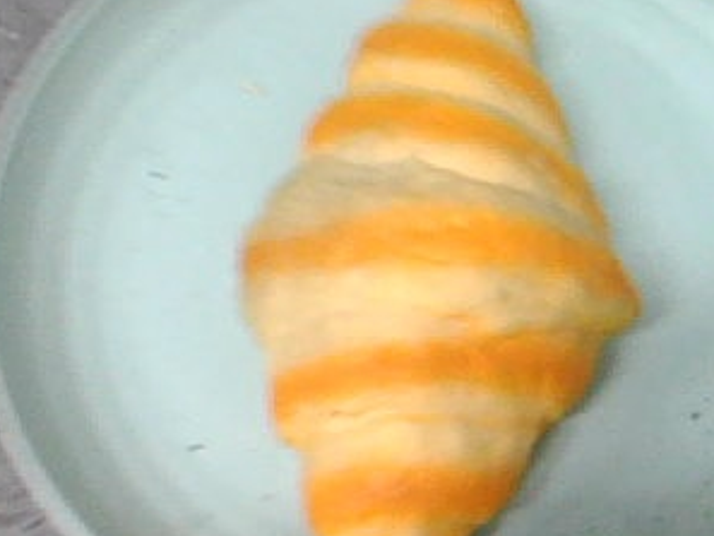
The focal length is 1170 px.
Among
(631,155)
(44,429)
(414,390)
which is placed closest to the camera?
(414,390)

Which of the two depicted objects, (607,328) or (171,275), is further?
(171,275)

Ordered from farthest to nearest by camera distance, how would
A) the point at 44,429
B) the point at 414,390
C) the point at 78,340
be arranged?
1. the point at 78,340
2. the point at 44,429
3. the point at 414,390

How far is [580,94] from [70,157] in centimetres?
12.7

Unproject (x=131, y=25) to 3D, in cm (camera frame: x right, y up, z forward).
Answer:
(-5.6, 6.0, 29.8)

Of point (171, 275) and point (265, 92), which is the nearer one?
point (171, 275)

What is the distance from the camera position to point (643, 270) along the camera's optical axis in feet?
0.91

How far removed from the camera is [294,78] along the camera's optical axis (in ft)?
1.00

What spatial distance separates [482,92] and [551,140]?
19 millimetres

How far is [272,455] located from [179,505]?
0.077 ft

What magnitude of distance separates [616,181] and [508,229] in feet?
0.23

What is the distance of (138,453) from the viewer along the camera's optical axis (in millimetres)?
258

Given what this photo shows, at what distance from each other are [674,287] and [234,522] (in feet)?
0.38

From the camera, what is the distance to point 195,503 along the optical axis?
0.25 metres

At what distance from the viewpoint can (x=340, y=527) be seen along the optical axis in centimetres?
22.9

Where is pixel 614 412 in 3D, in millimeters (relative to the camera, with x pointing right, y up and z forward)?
(58, -32, 262)

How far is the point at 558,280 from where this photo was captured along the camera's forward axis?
232 mm

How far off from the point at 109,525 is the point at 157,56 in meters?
0.12

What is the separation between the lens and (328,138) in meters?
0.26

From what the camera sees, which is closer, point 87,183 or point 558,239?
point 558,239

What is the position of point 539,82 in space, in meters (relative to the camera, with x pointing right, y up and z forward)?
(0.042, 0.042, 0.273)

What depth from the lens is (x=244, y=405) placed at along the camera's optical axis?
0.872 ft

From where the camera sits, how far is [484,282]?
0.747 feet
